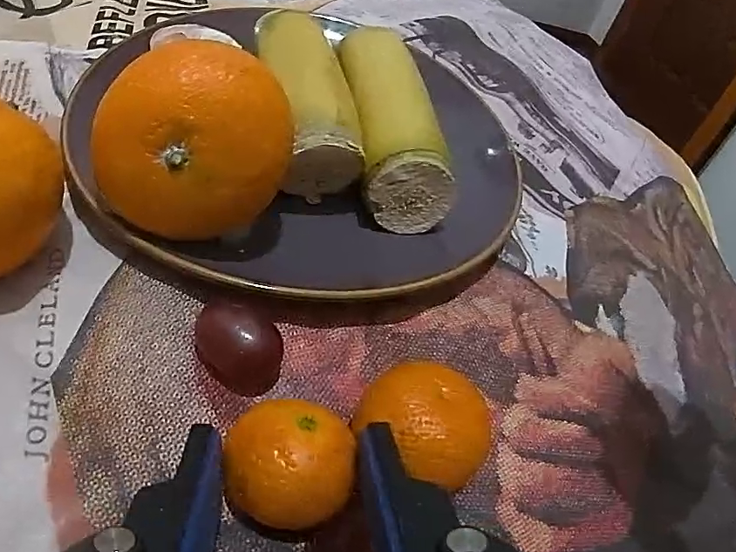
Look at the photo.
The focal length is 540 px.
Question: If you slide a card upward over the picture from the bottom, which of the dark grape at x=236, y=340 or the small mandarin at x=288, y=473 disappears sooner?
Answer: The small mandarin

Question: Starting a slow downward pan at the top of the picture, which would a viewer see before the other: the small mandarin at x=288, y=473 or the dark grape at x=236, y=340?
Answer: The dark grape

